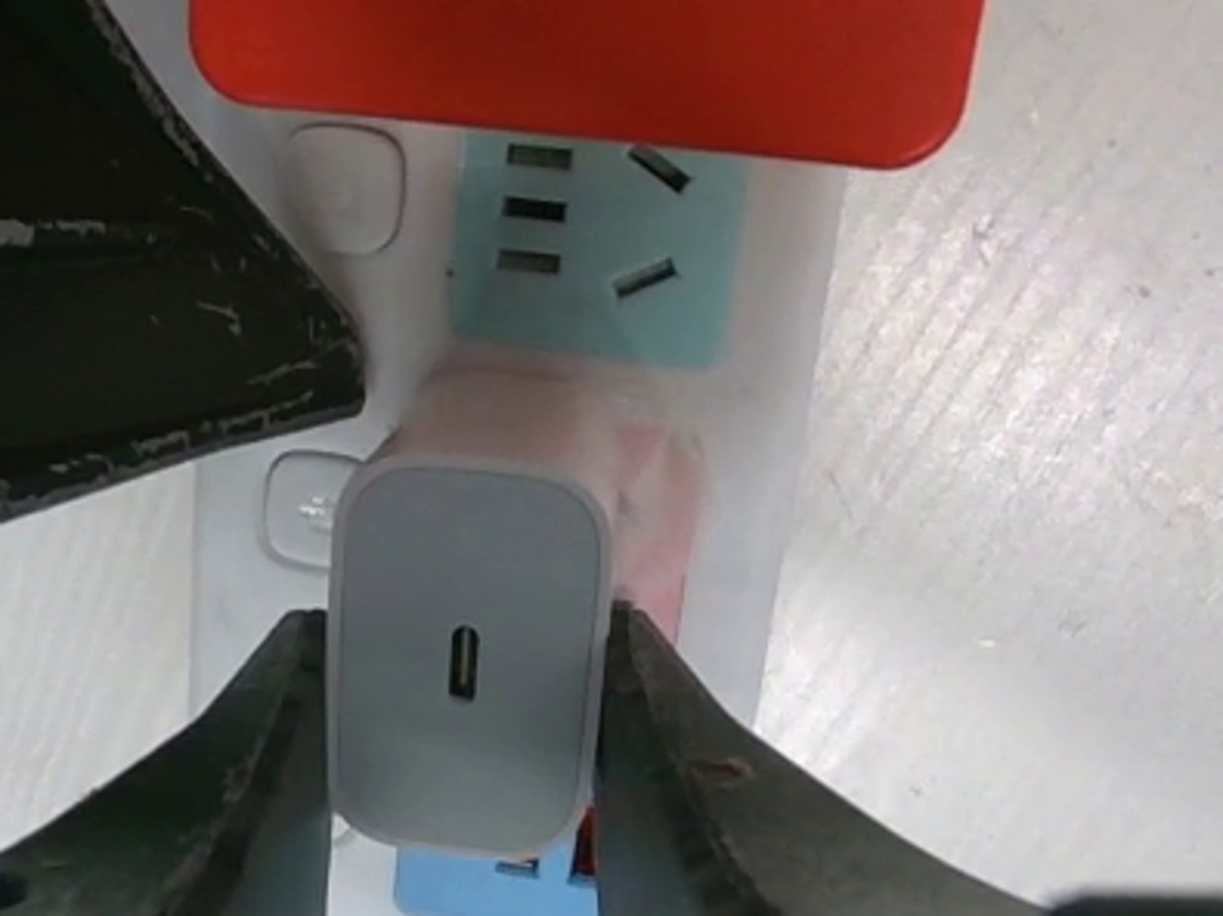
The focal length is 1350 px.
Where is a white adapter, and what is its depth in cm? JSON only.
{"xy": [472, 540], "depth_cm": 12.9}
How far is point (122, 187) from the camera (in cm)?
13.5
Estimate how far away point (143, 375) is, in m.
0.135
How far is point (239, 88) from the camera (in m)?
0.101
